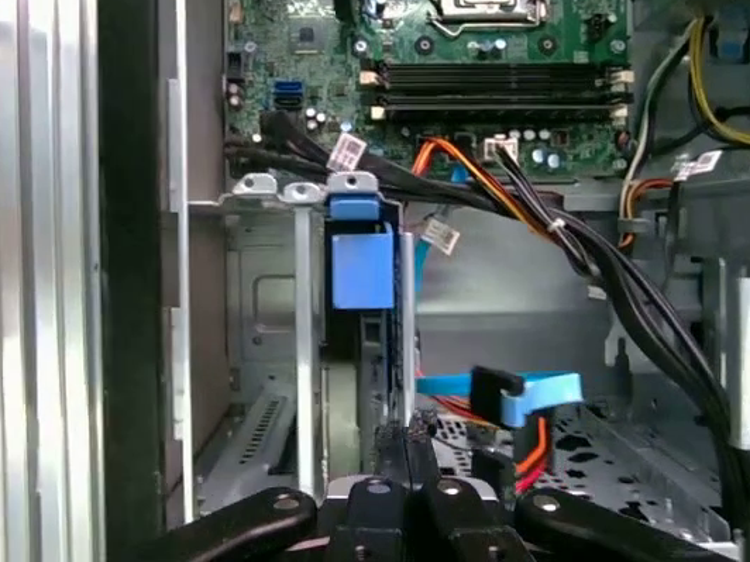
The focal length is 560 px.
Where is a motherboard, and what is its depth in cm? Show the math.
Pixel: (402, 16)
Edges: (227, 33), (628, 33)
Size in the image = 628 − 227 = 401 px
Physical size ≈ 24.5 cm
Distance from the camera = focal length × physical size / size in the image = 560 × 24.5 / 401 = 34.2 cm
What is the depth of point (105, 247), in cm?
17.8
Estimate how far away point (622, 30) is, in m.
0.34
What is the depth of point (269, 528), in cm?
10.0
